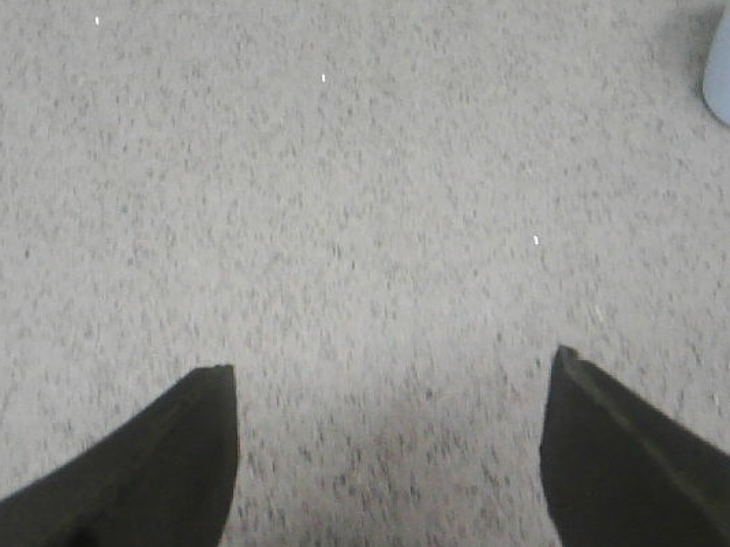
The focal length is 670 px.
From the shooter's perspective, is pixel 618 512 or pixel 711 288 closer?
pixel 618 512

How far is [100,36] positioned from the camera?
1.230 ft

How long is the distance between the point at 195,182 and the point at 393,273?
0.360 feet

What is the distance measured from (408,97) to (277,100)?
0.228 feet

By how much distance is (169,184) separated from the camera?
1.096ft

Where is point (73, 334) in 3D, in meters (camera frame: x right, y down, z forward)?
(-0.129, 0.027, 0.304)

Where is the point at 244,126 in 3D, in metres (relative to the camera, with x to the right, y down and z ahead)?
(-0.062, -0.076, 0.347)

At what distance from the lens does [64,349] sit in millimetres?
301

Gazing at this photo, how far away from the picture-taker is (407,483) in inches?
10.76

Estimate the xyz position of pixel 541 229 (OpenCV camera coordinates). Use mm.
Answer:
(84, -21, 318)

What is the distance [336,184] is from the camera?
331mm

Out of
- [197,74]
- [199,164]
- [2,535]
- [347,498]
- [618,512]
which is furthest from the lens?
[197,74]

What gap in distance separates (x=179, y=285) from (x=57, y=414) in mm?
72

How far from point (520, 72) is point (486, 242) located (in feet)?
0.345

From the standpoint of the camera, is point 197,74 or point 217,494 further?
point 197,74

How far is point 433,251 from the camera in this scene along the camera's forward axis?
315mm

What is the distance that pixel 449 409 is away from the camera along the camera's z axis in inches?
11.21

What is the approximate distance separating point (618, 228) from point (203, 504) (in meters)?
0.265

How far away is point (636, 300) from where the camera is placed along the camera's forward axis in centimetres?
30.2

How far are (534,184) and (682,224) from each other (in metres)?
0.072

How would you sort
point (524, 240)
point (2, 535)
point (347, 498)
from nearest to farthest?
point (2, 535) < point (347, 498) < point (524, 240)

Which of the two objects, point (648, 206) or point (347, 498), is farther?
point (648, 206)

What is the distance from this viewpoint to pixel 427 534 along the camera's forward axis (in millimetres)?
265
